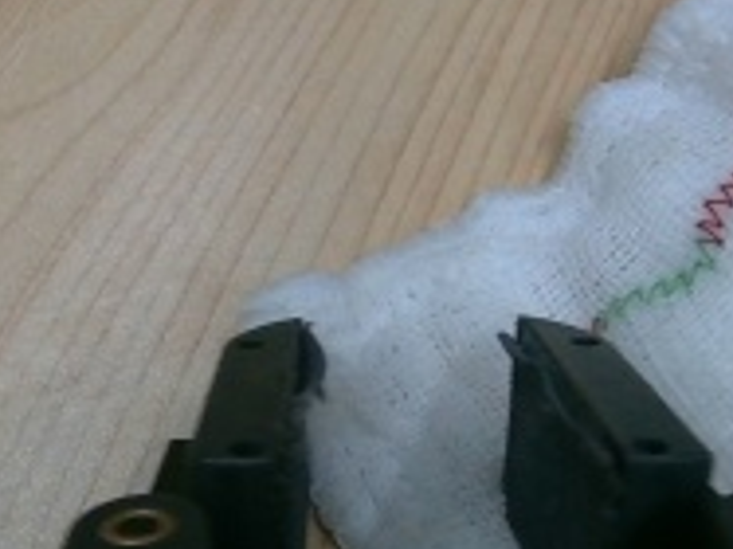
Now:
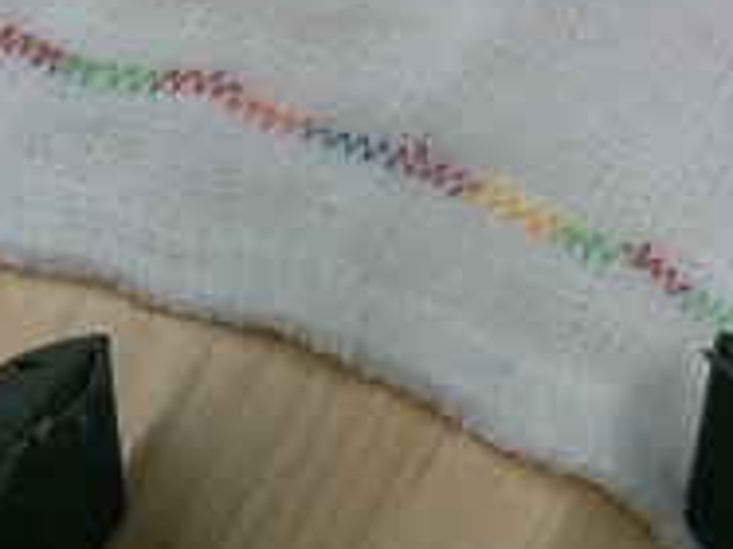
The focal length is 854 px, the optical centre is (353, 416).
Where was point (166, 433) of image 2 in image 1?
moved
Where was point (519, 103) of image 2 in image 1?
out of view
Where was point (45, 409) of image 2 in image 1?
on the gripper
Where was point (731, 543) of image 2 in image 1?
on the gripper
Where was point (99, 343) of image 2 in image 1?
on the gripper
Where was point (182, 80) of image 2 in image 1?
out of view
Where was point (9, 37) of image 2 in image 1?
out of view
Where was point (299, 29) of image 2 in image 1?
out of view
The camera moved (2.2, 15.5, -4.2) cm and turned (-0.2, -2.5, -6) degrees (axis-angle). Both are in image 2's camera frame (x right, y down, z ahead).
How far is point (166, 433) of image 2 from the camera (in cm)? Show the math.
In image 1: it moved, so can't triangulate
Depth by eye ~ 10.7 cm
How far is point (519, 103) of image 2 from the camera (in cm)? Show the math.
In image 1: out of view, so can't triangulate
Depth by eye ~ 12.2 cm
